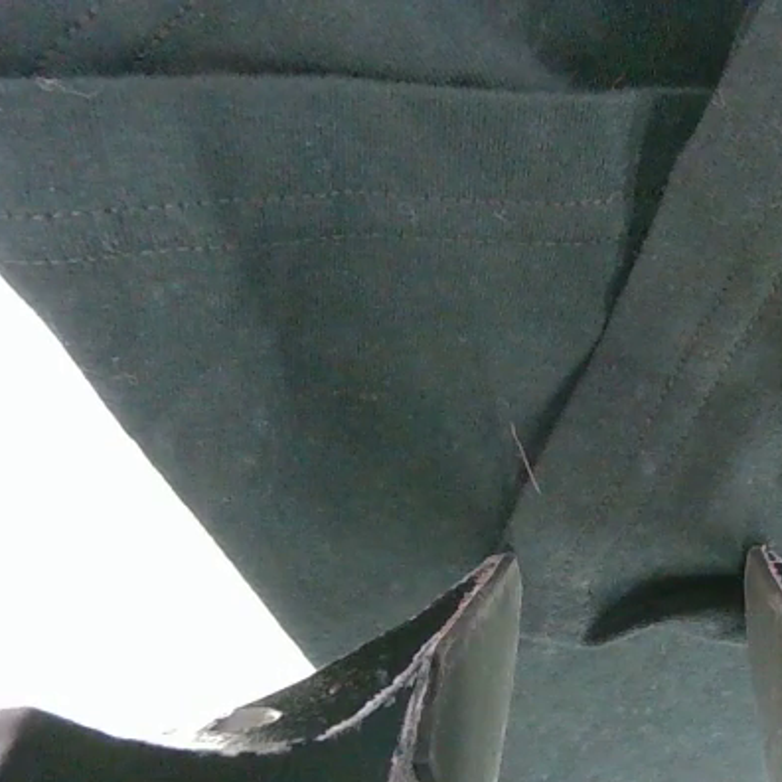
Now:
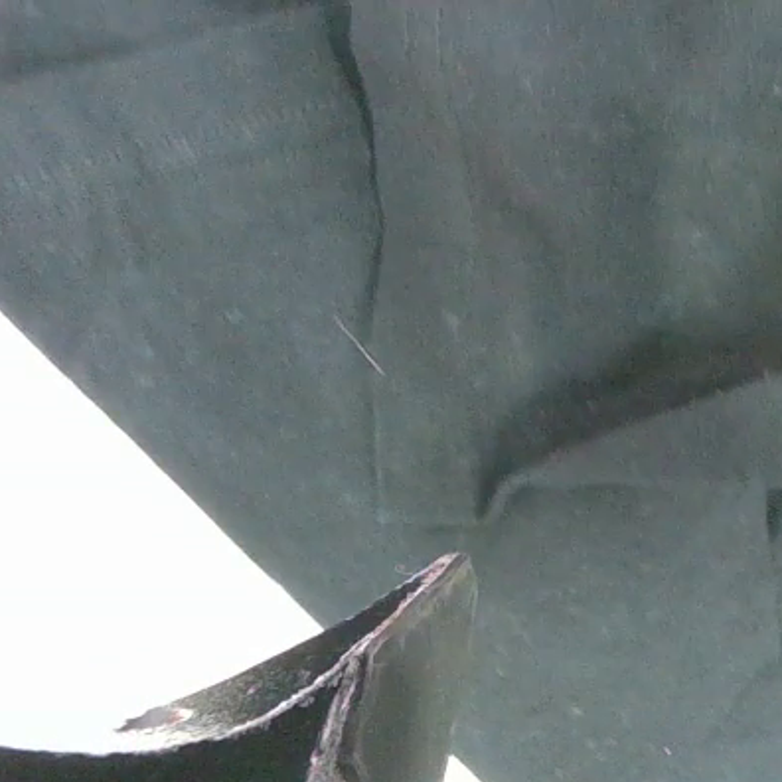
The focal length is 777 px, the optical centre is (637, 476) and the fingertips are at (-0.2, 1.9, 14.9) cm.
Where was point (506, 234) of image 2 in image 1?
[757, 402]
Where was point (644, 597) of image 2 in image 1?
[715, 720]
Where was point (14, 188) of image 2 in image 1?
[158, 208]
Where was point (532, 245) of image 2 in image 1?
out of view
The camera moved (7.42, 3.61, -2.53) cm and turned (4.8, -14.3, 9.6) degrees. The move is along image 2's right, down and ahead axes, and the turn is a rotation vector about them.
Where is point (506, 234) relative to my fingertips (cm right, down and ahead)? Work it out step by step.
In image 1: (757, 402)
Lens distortion: small
With the camera's turn undone = (757, 402) rotated by (-4.8, 14.3, -9.6) degrees = (956, 427)
Parallax in x = 956 - 506 = 450 px
Pixels from centre = 956 - 637 = 319 px
Depth = (focal length · move right - pixels from centre · move ahead) / parallax = (777 · 7.42 - 319 · (-2.53)) / 450 = (5765.34 - (-807.07)) / 450 = 6572.41 / 450 = 14.6 cm
Right of the camera = (x - centre x) · depth / focal length = (506 - 637) · 14.6 / 777 = -2.5 cm
Down from the camera = (y - centre y) · depth / focal length = (234 - 476) · 14.6 / 777 = -4.5 cm
From the fingertips = (right, down, depth) - fingertips = (-2.5, -4.5, 14.6) - (-0.2, 1.9, 14.9) = (-2.3, -6.4, -0.3) cm
Between the fingers? no
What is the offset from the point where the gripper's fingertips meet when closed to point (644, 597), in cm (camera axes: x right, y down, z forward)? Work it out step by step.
In image 1: (715, 720)
Lens distortion: small
With the camera's turn undone = (715, 720) rotated by (-4.8, 14.3, -9.6) degrees = (976, 777)
Parallax in x = 976 - 644 = 332 px
Pixels from centre = 976 - 637 = 339 px
Depth = (focal length · move right - pixels from centre · move ahead) / parallax = (777 · 7.42 - 339 · (-2.53)) / 332 = (5765.34 - (-857.67)) / 332 = 6623.01 / 332 = 19.9 cm
Right of the camera = (x - centre x) · depth / focal length = (644 - 637) · 19.9 / 777 = 0.2 cm
Down from the camera = (y - centre y) · depth / focal length = (597 - 476) · 19.9 / 777 = 3.1 cm
From the fingertips = (right, down, depth) - fingertips = (0.2, 3.1, 19.9) - (-0.2, 1.9, 14.9) = (0.4, 1.2, 5.0) cm
Between the fingers? no
